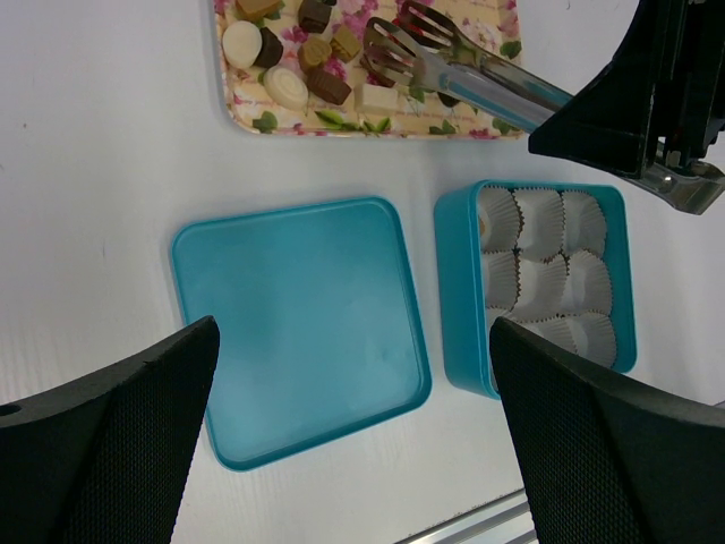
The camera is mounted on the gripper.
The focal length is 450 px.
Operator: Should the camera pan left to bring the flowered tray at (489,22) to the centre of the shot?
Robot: no
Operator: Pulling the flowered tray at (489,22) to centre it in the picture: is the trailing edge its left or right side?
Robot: right
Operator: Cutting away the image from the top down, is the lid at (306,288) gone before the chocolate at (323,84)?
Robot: no
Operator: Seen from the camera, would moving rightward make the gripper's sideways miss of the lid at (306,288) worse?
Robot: yes
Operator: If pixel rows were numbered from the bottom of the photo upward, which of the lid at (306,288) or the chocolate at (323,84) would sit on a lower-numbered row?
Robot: the lid
